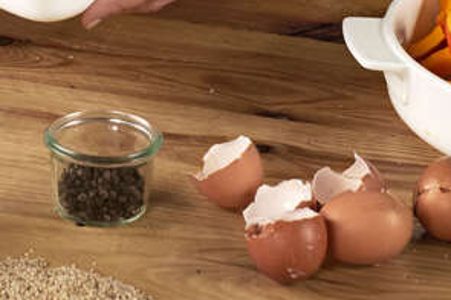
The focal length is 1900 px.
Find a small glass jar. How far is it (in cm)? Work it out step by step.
Location: (101, 166)
Endpoints: (98, 225), (104, 112)
Apparent size = √((104 - 98)² + (225 - 112)²) = 113 px
Real size ≈ 6.3 cm
Distance = focal length × real size / apparent size = 1900 × 6.3 / 113 = 105.9 cm
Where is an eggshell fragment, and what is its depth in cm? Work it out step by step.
Location: (285, 231)
Endpoints: (279, 184), (294, 280)
Apparent size = √((294 - 279)² + (280 - 184)²) = 97 px
Real size ≈ 5.1 cm
Distance = focal length × real size / apparent size = 1900 × 5.1 / 97 = 99.9 cm
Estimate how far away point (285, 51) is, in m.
1.239
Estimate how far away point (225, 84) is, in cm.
119.3
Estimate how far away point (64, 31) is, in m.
1.257
